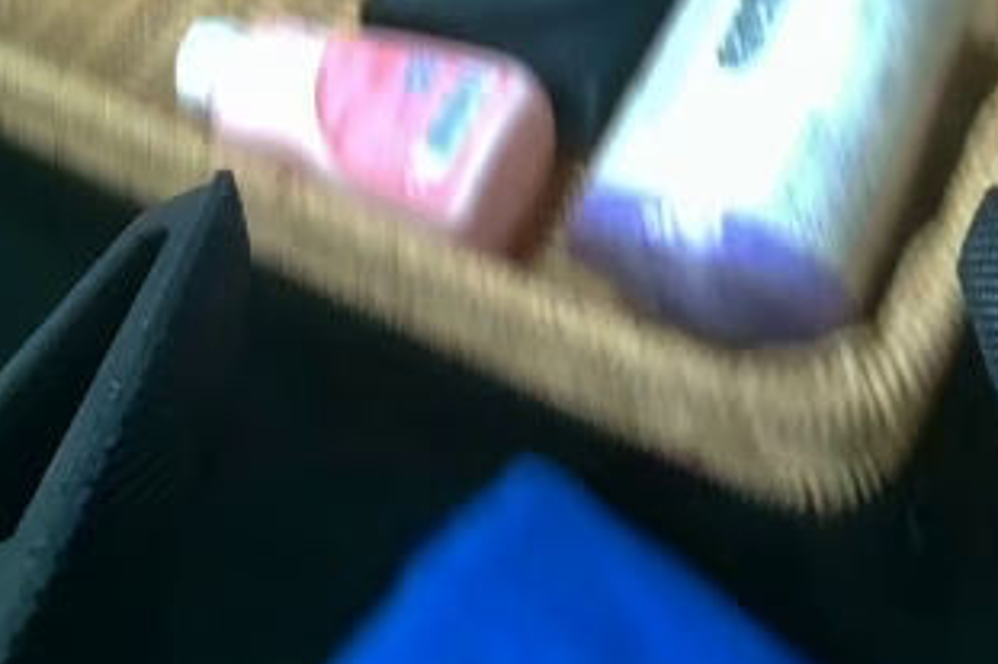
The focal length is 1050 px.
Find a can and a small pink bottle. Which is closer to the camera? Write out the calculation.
Can: at (736, 216), depth ≈ 21.3 cm
Small pink bottle: at (409, 113), depth ≈ 26.9 cm
Depths: 21.3 < 26.9
Closer to the camera: can
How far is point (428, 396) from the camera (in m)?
0.28
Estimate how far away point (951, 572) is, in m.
0.23
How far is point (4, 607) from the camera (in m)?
0.07
